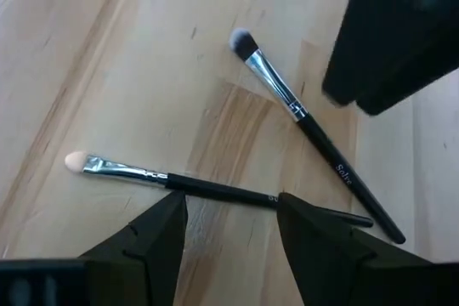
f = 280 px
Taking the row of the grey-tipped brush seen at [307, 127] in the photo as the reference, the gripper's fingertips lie below it.
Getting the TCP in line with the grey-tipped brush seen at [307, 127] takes 1.4 inches right and 0.9 inches up.
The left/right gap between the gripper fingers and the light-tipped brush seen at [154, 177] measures 1.2 inches left.
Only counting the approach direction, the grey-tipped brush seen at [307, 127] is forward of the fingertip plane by 1.1 inches.
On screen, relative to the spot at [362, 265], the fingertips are higher.
